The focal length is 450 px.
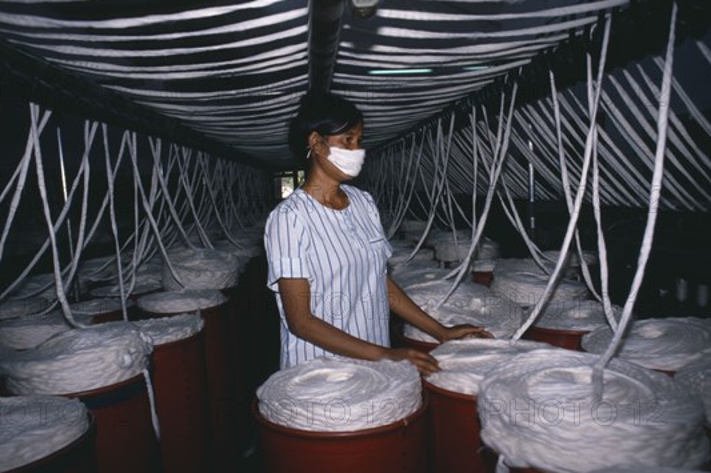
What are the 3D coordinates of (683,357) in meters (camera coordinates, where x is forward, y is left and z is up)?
(1.33, -0.95, -0.35)

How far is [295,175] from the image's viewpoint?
49.5ft

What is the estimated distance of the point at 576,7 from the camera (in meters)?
1.29

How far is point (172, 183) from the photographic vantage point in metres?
7.67

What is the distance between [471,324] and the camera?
6.12 ft

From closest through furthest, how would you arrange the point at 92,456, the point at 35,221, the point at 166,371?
the point at 92,456, the point at 166,371, the point at 35,221

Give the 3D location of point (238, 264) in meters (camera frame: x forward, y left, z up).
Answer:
(3.46, 0.90, -0.22)

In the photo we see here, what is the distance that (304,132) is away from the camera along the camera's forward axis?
169cm

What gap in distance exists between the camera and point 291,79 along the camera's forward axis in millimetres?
2069

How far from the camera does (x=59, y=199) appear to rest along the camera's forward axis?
4.93 metres

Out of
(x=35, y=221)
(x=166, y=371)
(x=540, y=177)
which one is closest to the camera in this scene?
(x=166, y=371)

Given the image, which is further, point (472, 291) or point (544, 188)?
point (544, 188)

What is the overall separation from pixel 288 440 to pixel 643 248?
1016 millimetres

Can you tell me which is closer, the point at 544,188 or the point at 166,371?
the point at 166,371

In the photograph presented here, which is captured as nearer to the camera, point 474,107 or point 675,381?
point 675,381

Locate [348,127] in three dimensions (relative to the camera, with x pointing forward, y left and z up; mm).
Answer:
(1673, 25, 405)

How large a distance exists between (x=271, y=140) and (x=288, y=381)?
3.26 metres

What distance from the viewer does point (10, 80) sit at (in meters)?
1.33

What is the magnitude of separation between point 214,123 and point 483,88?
5.76ft

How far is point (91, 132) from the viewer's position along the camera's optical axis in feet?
6.97

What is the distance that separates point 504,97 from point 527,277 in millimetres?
963

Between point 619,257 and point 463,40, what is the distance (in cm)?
177

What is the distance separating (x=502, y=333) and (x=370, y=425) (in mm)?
821
